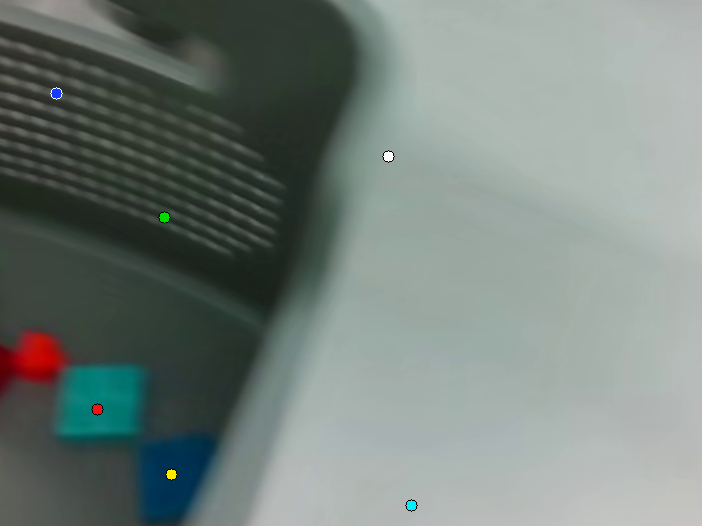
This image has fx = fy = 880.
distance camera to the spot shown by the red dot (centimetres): 37.0
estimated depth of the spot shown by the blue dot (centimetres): 34.9
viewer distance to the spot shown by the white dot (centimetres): 47.8
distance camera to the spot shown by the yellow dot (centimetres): 36.1
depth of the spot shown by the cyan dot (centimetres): 37.3
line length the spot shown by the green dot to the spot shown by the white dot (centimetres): 14.1
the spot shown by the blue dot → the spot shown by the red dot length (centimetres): 13.1
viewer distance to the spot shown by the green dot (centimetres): 38.9
